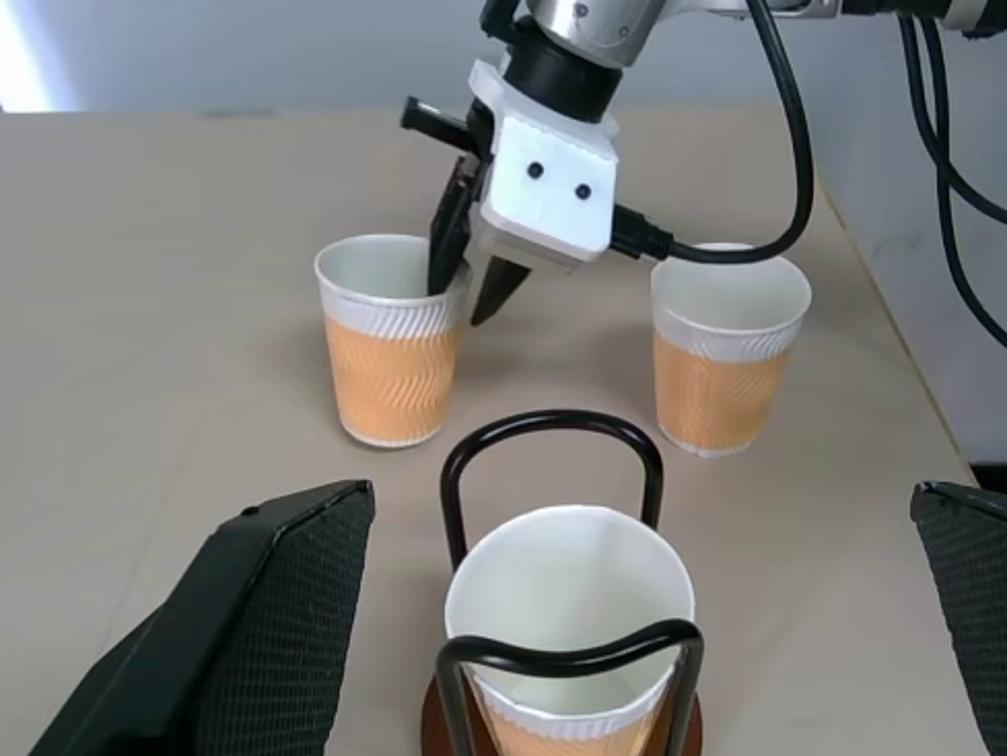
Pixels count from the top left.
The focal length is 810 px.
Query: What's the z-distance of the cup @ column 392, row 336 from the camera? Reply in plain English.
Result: That's 354 mm.
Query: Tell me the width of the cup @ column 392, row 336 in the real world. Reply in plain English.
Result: 59 mm wide.
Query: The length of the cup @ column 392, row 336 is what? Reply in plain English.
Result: Looks like 103 mm.
